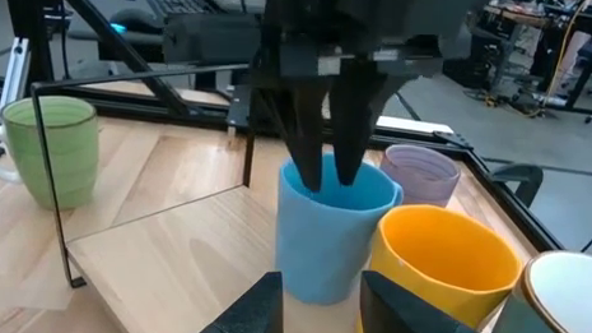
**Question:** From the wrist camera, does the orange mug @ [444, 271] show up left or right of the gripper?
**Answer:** right

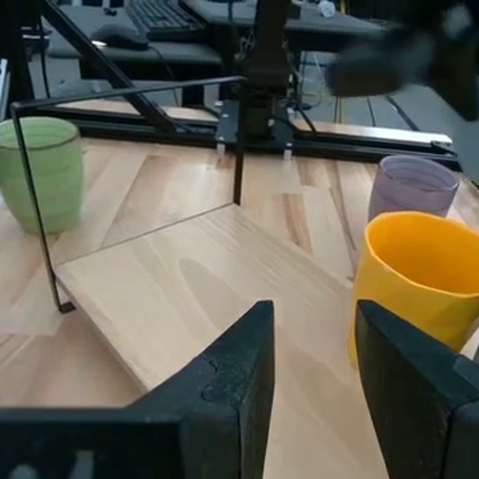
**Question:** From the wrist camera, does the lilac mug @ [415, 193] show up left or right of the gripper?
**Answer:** right

